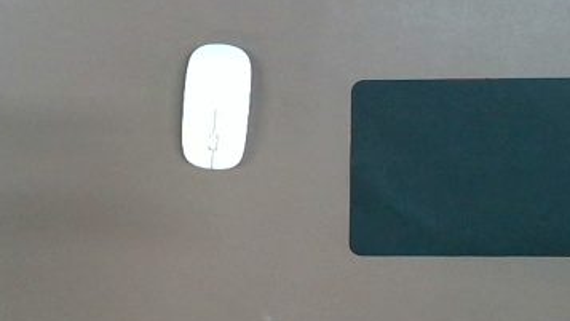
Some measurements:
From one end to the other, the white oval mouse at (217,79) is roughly four inches.
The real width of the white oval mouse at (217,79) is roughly two inches.
